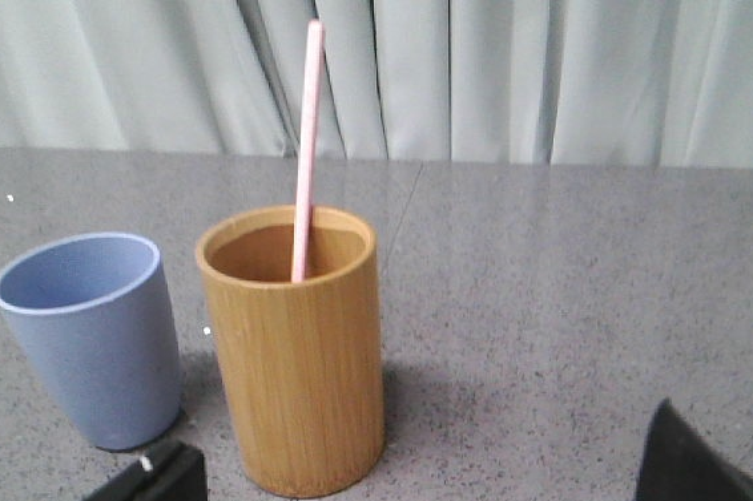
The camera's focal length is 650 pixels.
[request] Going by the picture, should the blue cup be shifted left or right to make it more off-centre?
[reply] Left.
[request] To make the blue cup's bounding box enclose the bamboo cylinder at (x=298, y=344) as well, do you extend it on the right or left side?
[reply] Right.
